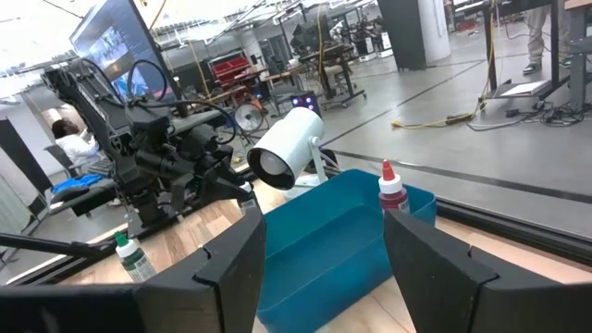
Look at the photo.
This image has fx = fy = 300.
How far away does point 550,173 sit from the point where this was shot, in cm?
186.4
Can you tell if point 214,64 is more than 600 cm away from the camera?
No
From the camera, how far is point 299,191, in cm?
64.1
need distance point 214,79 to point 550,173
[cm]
415.6
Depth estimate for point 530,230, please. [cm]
34.2
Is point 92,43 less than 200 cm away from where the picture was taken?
Yes
